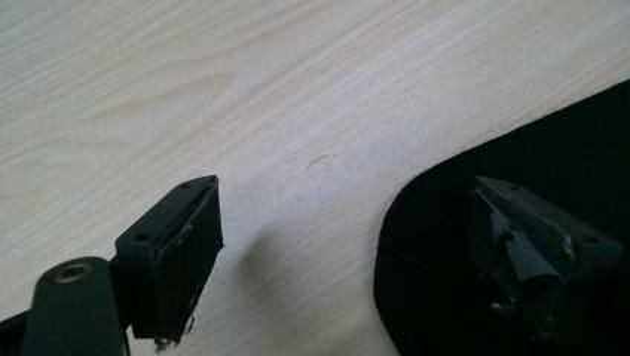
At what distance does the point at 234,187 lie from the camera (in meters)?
0.124

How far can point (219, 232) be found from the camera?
0.305 feet

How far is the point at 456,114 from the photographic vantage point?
122mm

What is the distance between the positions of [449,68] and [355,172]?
6.0 centimetres

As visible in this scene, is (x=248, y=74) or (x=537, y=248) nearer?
(x=537, y=248)

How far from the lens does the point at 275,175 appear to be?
0.404ft

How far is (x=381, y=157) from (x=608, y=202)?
66 millimetres

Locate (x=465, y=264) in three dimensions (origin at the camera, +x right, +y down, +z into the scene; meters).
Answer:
(0.041, 0.023, 0.086)

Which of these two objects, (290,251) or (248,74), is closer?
(290,251)

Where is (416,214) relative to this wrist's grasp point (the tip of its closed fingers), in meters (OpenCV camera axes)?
(0.020, 0.003, -0.020)

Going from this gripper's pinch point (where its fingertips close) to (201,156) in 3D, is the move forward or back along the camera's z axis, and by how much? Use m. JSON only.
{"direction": "forward", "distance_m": 0.018}

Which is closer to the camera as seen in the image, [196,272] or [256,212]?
[196,272]

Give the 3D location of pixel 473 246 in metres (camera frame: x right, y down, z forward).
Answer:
(0.043, 0.019, 0.087)

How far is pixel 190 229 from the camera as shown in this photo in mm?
75

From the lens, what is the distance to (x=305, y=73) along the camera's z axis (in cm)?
14.0

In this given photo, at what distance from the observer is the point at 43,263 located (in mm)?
123

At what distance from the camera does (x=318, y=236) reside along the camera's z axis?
0.367 ft

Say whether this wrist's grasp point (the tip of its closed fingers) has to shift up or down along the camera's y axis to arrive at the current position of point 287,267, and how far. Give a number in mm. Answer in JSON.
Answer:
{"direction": "down", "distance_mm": 23}

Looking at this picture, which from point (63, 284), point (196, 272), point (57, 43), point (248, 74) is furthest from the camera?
point (57, 43)

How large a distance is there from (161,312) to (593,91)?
0.511ft

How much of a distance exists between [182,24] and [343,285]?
15.0 cm

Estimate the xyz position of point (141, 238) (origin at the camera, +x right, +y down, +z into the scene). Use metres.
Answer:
(-0.035, 0.012, 0.065)

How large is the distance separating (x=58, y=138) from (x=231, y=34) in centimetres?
9.2

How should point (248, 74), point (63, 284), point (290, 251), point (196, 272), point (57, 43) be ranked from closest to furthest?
point (63, 284) → point (196, 272) → point (290, 251) → point (248, 74) → point (57, 43)

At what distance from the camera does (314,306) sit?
103 mm

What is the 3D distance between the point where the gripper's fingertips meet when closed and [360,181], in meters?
0.010
